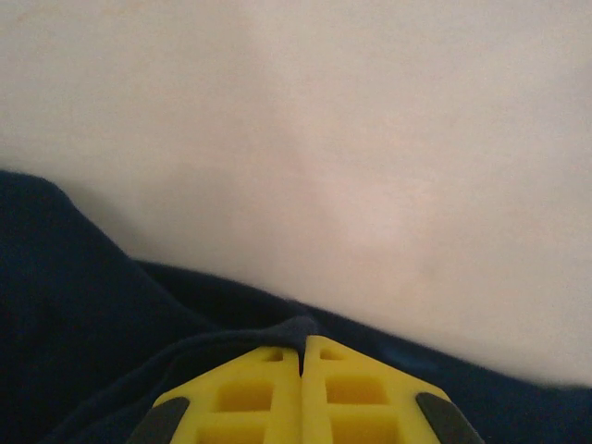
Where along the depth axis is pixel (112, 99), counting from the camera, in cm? 11.9
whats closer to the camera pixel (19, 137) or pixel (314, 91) pixel (19, 137)
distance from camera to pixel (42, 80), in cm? 11.3
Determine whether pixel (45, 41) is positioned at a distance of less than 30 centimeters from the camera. Yes.
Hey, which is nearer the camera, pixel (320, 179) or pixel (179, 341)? pixel (179, 341)
